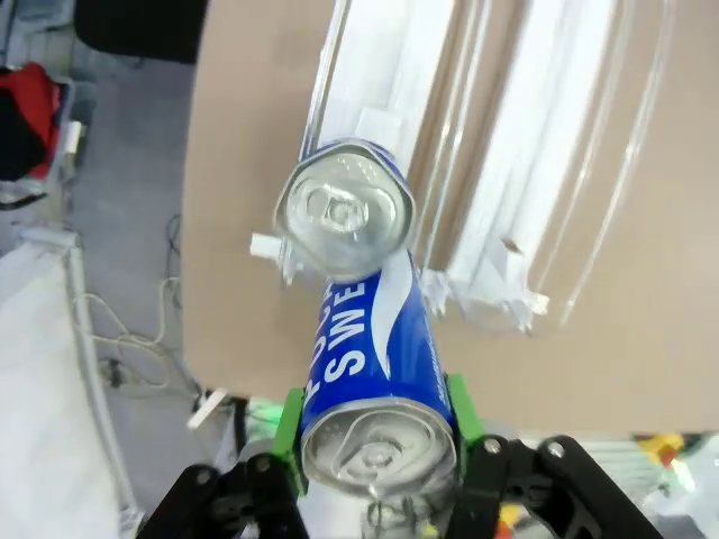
**Question:** Depth estimate for the dispenser at pixel (506, 168), please. (Unit: inches)
**Answer:** 10.6 inches from the camera.

**Question:** The spot at pixel (249, 283) — depth (inches)?
**Answer:** The camera is 12.5 inches from the spot at pixel (249, 283).

**Question:** Less than 2 inches between the lens and the spot at pixel (215, 480)? (Y/N)
**Answer:** N

